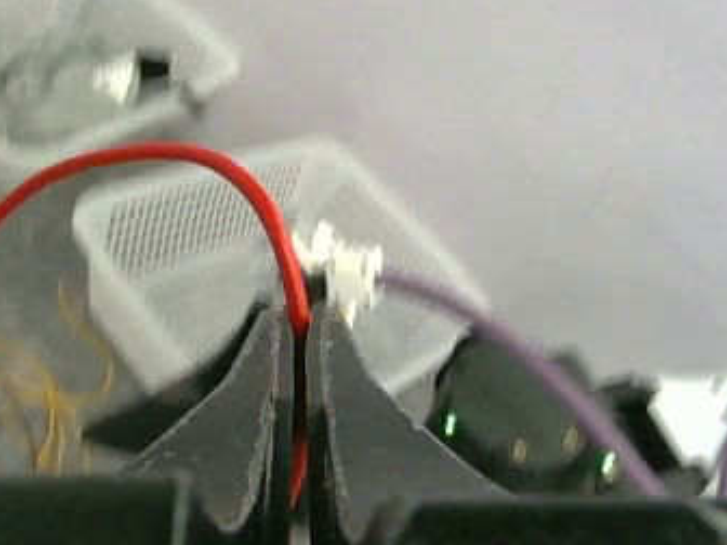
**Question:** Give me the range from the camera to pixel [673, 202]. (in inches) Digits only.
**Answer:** 30.5

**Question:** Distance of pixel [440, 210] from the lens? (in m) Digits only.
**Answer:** 0.890

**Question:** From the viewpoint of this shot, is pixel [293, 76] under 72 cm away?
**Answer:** Nope

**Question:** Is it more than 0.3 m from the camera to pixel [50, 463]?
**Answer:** Yep

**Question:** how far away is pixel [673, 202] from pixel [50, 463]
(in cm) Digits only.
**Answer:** 57.0

